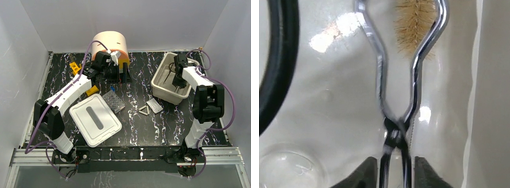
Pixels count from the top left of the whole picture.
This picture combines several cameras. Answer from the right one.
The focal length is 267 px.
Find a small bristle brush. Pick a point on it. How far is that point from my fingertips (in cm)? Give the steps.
Where the fingertips would meet: pixel (394, 162), depth ≈ 14.9 cm
Small bristle brush: pixel (415, 12), depth ≈ 16.2 cm
Forward = object depth − fingertip depth = 16.2 − 14.9 = 1.3 cm
Right of the fingertips ≈ 1.2 cm
Down from the fingertips ≈ -9.0 cm
Total distance = √(forward² + right² + down²) = √(1.3² + 1.2² + (-9.0)²) = 9.2 cm
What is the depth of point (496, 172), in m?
0.132
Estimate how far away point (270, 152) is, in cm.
19.7
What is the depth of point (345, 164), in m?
0.206
